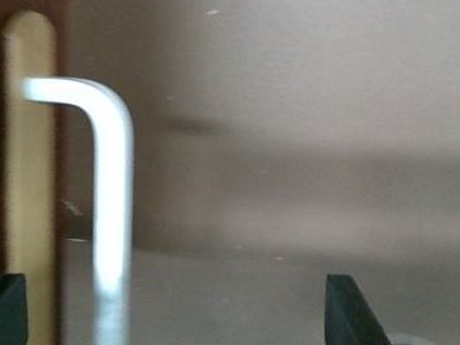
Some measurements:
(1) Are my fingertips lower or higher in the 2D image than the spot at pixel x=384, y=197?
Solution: lower
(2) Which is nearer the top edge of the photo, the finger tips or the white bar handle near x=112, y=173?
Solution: the white bar handle near x=112, y=173
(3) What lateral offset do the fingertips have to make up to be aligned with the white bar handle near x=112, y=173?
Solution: left 2.0 centimeters
